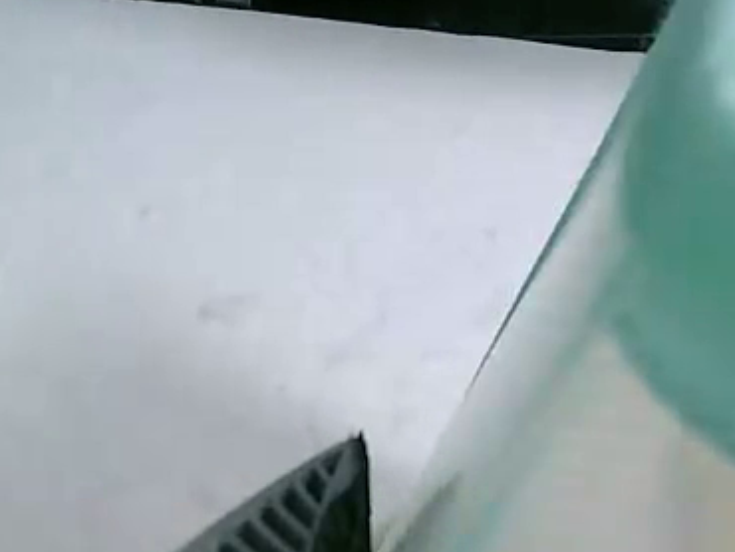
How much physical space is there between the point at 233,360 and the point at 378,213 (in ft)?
0.315

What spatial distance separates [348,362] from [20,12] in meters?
0.260

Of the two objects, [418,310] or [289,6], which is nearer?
[418,310]

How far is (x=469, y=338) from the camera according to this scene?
32.4cm

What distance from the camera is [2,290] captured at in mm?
321

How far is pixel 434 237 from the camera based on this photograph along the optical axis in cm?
36.2

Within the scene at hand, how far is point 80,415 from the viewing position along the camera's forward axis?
28.7 cm

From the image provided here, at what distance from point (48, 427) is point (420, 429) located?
11.5 cm

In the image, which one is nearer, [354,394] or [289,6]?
[354,394]

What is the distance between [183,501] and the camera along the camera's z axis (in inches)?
10.54

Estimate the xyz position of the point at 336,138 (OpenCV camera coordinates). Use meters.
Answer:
(-0.014, -0.062, 0.403)

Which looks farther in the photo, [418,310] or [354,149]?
[354,149]

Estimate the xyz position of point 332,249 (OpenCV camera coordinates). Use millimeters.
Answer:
(-13, -10, 351)

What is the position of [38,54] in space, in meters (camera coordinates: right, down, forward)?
(-0.150, -0.101, 0.423)

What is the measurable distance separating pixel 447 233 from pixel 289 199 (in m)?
0.067

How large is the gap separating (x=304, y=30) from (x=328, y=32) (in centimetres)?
1.2

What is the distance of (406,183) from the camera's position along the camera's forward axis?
0.384 m

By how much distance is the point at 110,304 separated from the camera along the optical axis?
0.321 meters

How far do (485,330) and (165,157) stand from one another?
0.508 ft

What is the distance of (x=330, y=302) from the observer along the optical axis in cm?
33.1

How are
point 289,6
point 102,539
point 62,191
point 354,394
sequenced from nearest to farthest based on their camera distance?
point 102,539 < point 354,394 < point 62,191 < point 289,6

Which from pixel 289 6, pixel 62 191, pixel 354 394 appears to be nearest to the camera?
pixel 354 394

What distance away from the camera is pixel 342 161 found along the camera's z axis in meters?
0.391
